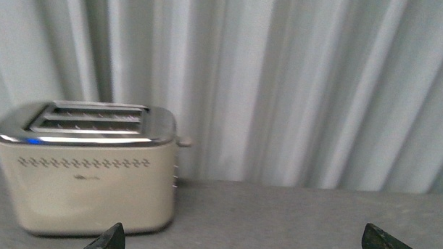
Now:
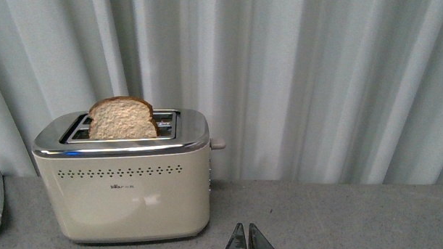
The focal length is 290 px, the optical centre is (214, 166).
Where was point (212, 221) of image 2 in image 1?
[175, 217]
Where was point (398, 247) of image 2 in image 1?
[345, 246]
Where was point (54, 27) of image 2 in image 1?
[21, 11]
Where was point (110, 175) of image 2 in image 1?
[74, 165]
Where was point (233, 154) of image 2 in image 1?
[199, 153]
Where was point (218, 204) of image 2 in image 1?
[182, 201]
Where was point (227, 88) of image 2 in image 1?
[196, 89]
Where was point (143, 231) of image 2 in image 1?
[105, 224]
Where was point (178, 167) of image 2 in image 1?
[145, 161]
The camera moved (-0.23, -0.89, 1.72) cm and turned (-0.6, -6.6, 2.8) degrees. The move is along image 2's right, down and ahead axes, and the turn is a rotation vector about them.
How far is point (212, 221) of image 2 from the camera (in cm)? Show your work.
Same point in image 1: (175, 217)
Lens distortion: small
Corrected for the turn = (175, 217) rotated by (0.6, 6.6, -2.8) degrees = (211, 214)
Parallax in y = 214 - 221 = -7 px, too small to triangulate
Depth by eye ≈ 53.0 cm
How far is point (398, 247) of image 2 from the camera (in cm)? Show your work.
Same point in image 1: (345, 246)
Lens distortion: small
Corrected for the turn = (345, 246) rotated by (0.6, 6.6, -2.8) degrees = (391, 240)
Parallax in x = 391 - 398 = -7 px, too small to triangulate
Depth by eye ≈ 47.6 cm
